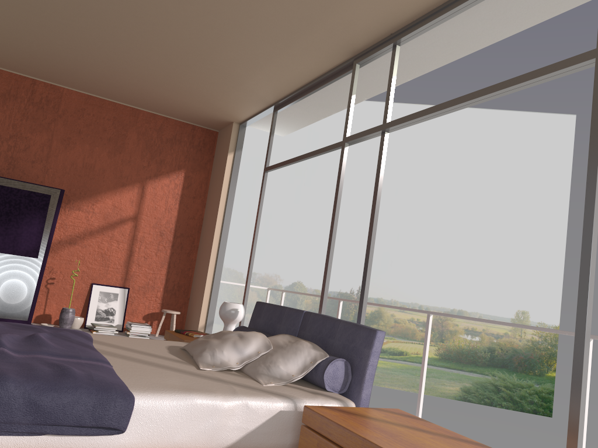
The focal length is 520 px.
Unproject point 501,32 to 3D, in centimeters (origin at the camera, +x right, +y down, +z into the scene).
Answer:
(148, -140, 379)

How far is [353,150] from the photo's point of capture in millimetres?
23958

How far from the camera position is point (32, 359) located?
2.35 meters

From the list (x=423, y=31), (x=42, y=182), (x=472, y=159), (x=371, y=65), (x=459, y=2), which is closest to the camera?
(x=459, y=2)

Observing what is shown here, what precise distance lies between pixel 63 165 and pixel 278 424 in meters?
5.08

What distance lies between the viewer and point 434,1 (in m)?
3.53

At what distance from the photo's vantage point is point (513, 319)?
21.5 m

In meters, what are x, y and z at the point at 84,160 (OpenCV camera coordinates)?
(-2.68, -0.80, 6.46)

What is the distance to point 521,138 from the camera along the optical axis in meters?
22.6

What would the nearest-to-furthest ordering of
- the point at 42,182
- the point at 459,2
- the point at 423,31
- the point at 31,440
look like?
1. the point at 31,440
2. the point at 459,2
3. the point at 423,31
4. the point at 42,182

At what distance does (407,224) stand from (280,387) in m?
20.9

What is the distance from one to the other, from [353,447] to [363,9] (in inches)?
118

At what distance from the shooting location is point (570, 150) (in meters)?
22.1

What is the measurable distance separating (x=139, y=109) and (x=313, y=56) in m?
3.13

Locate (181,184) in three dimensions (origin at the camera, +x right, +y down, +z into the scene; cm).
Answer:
(-160, -53, 702)

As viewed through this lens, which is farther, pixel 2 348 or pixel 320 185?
pixel 320 185

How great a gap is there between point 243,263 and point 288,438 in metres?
21.8

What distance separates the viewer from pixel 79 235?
639cm

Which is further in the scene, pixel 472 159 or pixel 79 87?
pixel 472 159

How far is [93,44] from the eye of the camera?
199 inches

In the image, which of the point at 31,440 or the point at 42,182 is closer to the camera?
the point at 31,440

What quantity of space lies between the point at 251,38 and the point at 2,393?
345 centimetres

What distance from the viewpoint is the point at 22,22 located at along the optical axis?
4790mm
